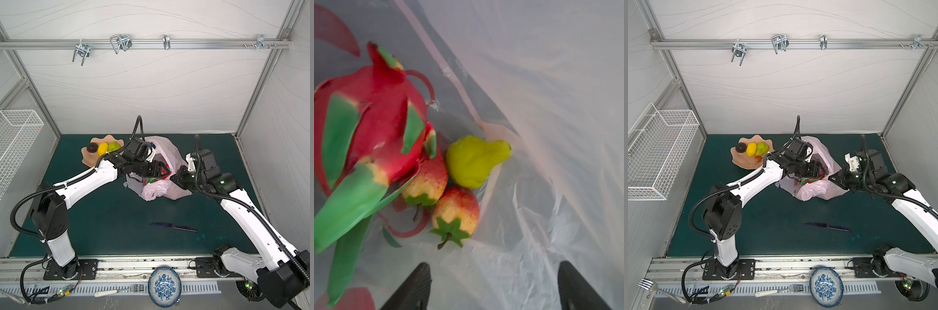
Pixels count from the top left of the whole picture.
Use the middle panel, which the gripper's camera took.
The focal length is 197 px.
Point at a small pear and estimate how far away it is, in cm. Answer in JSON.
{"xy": [474, 161], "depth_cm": 23.7}
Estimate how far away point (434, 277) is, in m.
0.24
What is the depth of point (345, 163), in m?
0.14
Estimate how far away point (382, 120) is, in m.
0.15
